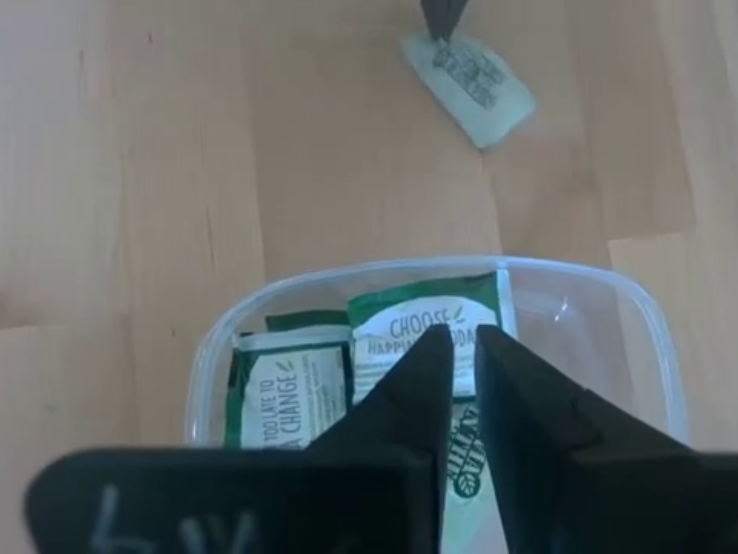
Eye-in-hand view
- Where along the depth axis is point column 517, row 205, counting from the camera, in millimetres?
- That's 205 millimetres.
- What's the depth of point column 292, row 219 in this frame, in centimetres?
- Maybe 19.4 centimetres.
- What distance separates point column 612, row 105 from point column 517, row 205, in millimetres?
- About 69 millimetres, straight-line.
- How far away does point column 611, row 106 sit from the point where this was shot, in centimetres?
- Roughly 21.6 centimetres.
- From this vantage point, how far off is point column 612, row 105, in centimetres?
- About 21.6 centimetres from the camera.
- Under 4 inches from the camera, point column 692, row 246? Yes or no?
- no
